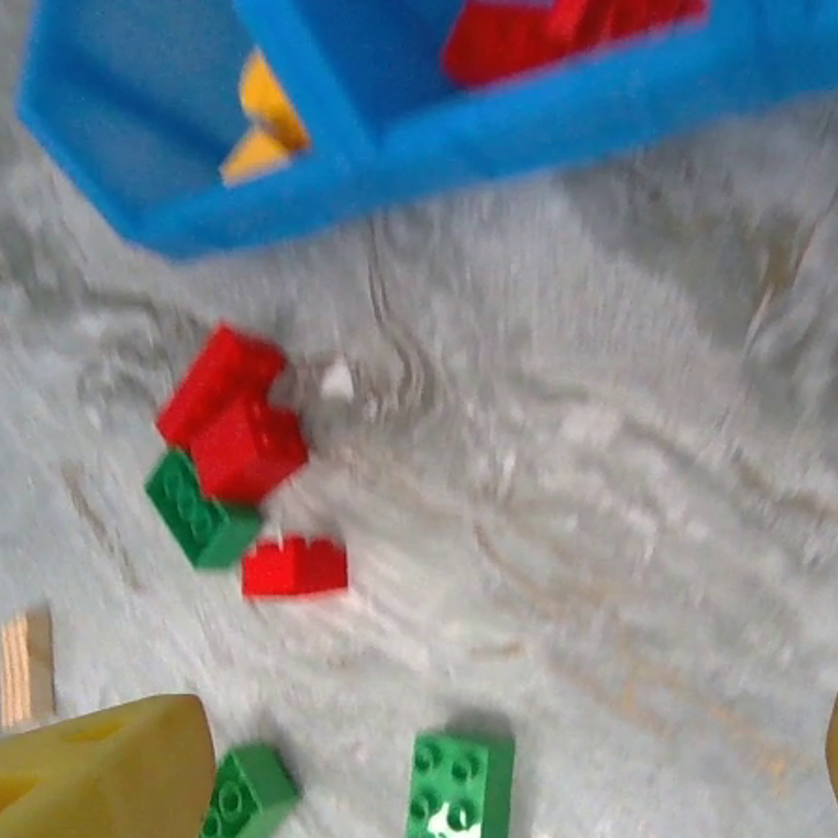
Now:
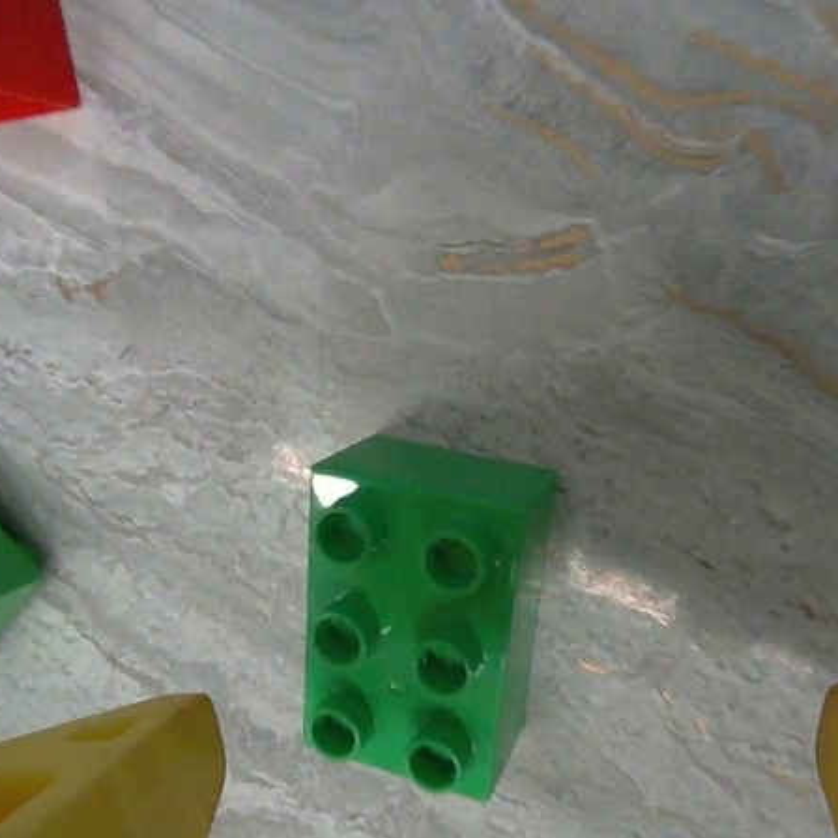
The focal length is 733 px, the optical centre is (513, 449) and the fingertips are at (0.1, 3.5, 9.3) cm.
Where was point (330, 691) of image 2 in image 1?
out of view
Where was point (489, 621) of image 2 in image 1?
[475, 799]
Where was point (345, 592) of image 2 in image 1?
[422, 788]
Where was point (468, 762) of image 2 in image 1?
out of view
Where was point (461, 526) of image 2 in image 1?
[463, 754]
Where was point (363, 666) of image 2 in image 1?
[426, 825]
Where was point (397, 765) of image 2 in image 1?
out of view
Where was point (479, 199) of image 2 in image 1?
[485, 628]
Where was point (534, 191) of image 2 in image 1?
[503, 625]
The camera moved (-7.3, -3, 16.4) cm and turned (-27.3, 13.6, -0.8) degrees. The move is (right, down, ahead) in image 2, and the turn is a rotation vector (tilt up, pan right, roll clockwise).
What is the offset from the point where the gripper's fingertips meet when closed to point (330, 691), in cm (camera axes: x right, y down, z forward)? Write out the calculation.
Match in image 1: out of view, so can't triangulate
Estimated depth ≈ 11.1 cm
Right of the camera = (x − centre x) × depth ÷ focal length = (330 − 513) × 11.1 ÷ 733 = -2.8 cm
Down from the camera = (y − centre y) × depth ÷ focal length = (691 − 449) × 11.1 ÷ 733 = 3.7 cm
From the fingertips = (right, down, depth) − fingertips = (-2.8, 3.7, 11.1) − (0.1, 3.5, 9.3) = (-2.9, 0.2, 1.8) cm
Is that point where the fingertips would close? no
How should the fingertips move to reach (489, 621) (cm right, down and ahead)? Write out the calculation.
Match in image 1: (475, 799)
Lens distortion: small
Without the rotation = (475, 799) rotated by (27.3, -13.6, 0.8) degrees = (302, 429)
Parallax in y = 429 − 621 = -192 px
Pixels from centre = 429 − 449 = -20 px
Depth = (focal length × move down − pixels from centre × move ahead) ÷ parallax = (733 × (-3) − (-20) × 16.4) ÷ (-192) = (-2199 − (-328)) ÷ (-192) = -1871 ÷ (-192) = 9.7 cm
Right of the camera = (x − centre x) × depth ÷ focal length = (489 − 513) × 9.7 ÷ 733 = -0.3 cm
Down from the camera = (y − centre y) × depth ÷ focal length = (621 − 449) × 9.7 ÷ 733 = 2.3 cm
From the fingertips = (right, down, depth) − fingertips = (-0.3, 2.3, 9.7) − (0.1, 3.5, 9.3) = (-0.4, -1.2, 0.4) cm
Is that point where the fingertips would close? maybe
